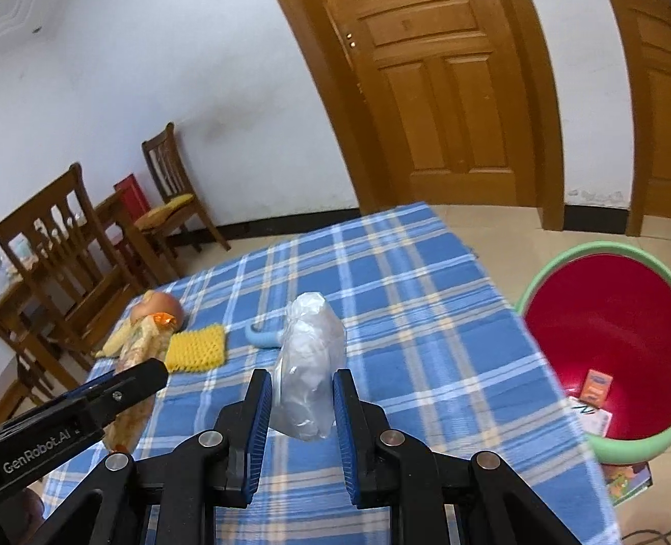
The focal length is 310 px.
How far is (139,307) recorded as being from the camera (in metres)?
0.344

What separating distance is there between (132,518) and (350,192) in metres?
1.536

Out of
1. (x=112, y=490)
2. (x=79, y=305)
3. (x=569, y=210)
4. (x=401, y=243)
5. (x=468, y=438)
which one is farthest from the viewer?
(x=569, y=210)

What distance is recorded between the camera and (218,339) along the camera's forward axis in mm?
317

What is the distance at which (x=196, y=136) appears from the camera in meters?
1.597

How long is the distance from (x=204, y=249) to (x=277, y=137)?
1.093 m

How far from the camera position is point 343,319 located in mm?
308

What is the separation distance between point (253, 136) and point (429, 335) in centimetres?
152.7

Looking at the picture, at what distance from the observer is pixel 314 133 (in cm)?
136.3

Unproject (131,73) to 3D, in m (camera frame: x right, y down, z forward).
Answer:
(-1.235, -1.317, 1.390)

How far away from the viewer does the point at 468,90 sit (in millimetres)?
1135

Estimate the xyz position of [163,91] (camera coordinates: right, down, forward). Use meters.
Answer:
(-0.973, -1.105, 1.439)

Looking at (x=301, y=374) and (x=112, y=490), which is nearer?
(x=112, y=490)

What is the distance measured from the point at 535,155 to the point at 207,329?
1479mm

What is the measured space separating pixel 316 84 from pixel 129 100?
136.9 centimetres

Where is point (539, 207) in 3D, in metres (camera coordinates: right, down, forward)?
(0.967, -0.321, 1.243)

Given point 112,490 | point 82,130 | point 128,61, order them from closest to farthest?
point 112,490 < point 128,61 < point 82,130

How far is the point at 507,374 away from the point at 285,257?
33.0cm

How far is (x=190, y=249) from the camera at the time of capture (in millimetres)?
2245

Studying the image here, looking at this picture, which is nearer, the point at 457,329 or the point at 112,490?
the point at 112,490

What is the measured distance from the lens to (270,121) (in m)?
1.397

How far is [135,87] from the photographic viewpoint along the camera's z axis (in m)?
1.460

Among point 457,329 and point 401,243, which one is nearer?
point 457,329
